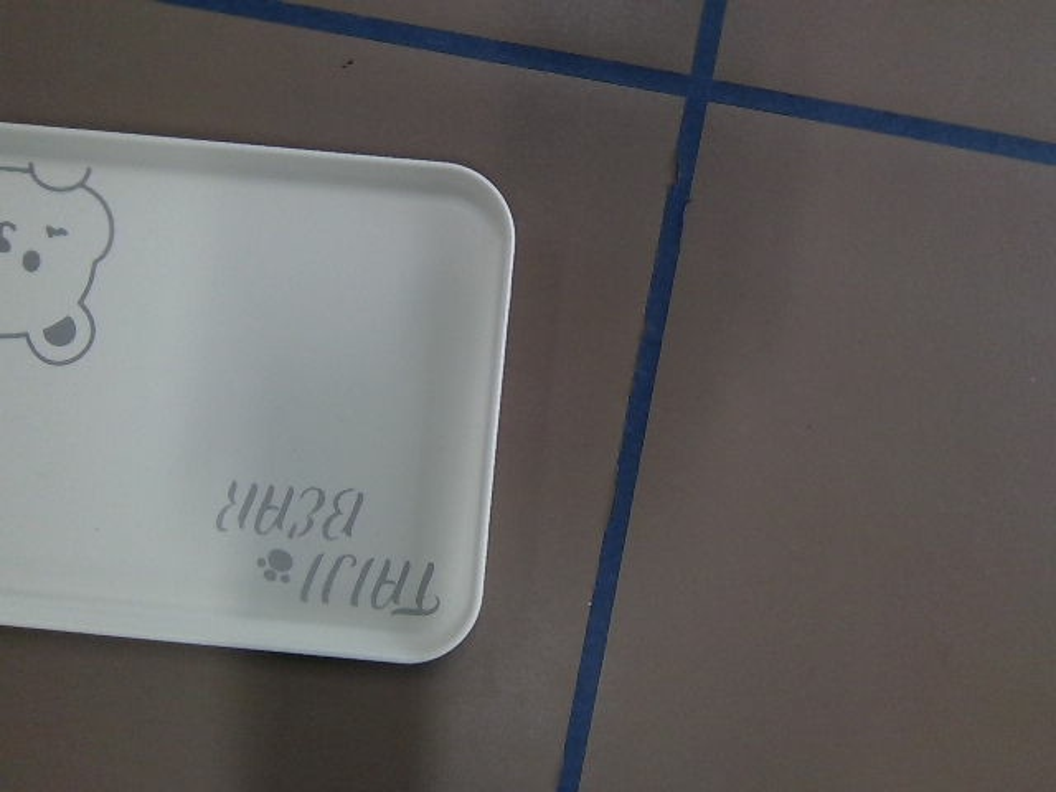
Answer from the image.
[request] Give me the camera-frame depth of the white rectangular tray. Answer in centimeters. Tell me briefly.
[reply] About 34.8 cm from the camera.
